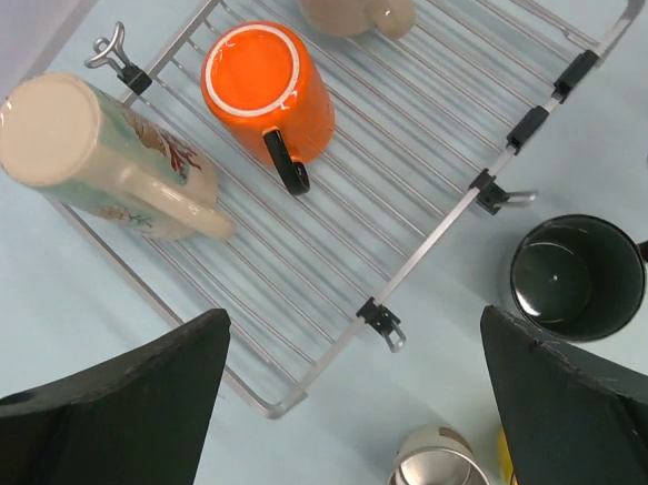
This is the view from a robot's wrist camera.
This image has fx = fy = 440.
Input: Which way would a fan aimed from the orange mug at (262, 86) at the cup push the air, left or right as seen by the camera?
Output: left
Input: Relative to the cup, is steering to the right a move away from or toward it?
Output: away from
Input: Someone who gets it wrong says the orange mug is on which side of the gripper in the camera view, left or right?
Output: right
